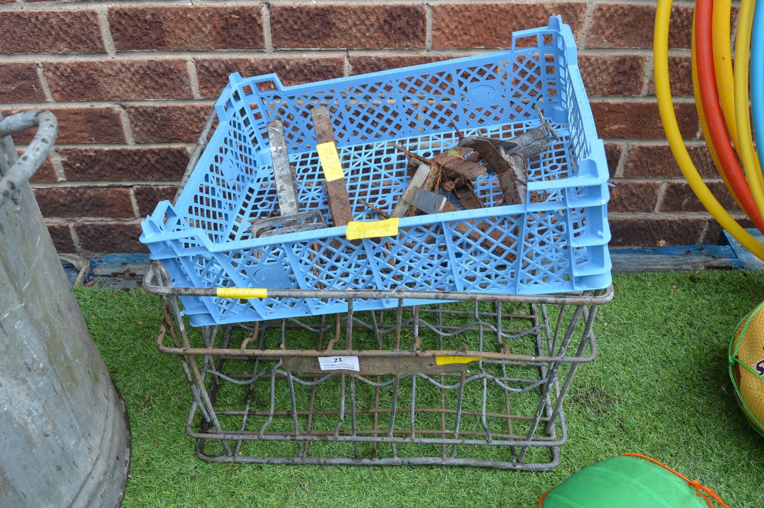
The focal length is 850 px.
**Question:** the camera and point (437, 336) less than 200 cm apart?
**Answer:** yes

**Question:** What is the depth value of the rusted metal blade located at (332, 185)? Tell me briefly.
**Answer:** From the lens, the rusted metal blade located at (332, 185) is about 91.2 cm away.

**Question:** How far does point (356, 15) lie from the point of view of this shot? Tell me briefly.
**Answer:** The range from the camera to point (356, 15) is 103.6 cm.

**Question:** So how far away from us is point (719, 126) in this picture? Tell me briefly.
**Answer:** The camera is separated from point (719, 126) by 97.1 cm.

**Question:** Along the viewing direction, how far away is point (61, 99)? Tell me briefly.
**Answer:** From the viewpoint of this photo, point (61, 99) is 109.7 cm away.

